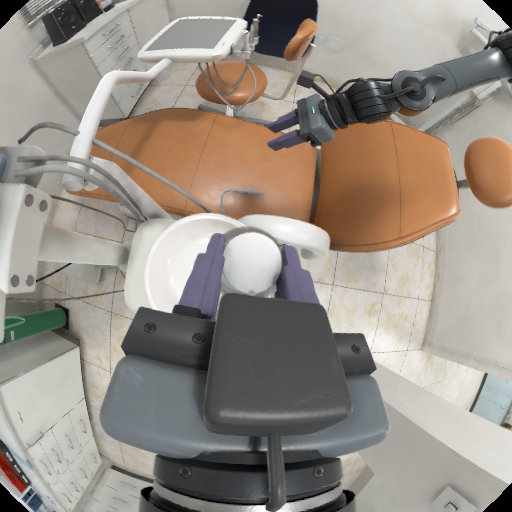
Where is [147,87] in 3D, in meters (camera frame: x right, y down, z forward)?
(-0.953, -1.479, 1.199)

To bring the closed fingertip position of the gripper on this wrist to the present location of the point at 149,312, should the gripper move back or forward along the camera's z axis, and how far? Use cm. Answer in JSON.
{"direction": "back", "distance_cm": 9.1}

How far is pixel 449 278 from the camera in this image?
4.021 feet

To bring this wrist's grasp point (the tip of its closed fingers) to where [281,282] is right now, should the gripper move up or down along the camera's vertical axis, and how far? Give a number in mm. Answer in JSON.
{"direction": "down", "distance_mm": 19}

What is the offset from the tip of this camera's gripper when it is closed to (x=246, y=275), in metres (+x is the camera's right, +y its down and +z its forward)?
(-0.003, 0.014, -0.017)

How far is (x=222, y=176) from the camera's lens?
0.705 m

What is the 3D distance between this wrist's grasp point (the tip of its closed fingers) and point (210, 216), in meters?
0.252

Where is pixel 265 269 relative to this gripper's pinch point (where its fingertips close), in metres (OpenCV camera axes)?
(0.010, 0.010, -0.015)

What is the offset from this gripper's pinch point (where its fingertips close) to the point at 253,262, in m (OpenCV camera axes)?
(0.001, 0.006, -0.015)

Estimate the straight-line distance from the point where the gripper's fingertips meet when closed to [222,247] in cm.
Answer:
3.2

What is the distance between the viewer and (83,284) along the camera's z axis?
1055mm

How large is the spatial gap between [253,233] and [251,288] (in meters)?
0.038

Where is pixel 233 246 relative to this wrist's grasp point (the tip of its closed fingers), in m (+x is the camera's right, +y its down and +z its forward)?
(-0.012, -0.006, -0.016)

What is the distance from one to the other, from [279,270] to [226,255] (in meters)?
0.039

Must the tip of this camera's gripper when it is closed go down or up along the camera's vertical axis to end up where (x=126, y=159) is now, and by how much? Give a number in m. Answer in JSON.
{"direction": "up", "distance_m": 0.141}

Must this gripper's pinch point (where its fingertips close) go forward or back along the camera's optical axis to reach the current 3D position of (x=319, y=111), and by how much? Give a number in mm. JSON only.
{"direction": "forward", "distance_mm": 126}

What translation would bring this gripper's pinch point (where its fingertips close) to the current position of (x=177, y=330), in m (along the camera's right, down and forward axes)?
(-0.024, 0.027, -0.094)

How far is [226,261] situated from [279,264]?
0.037 meters

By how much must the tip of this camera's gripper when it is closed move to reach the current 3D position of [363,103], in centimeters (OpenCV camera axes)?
(17.3, -23.9, 7.2)

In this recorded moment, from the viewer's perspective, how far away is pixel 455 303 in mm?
1106
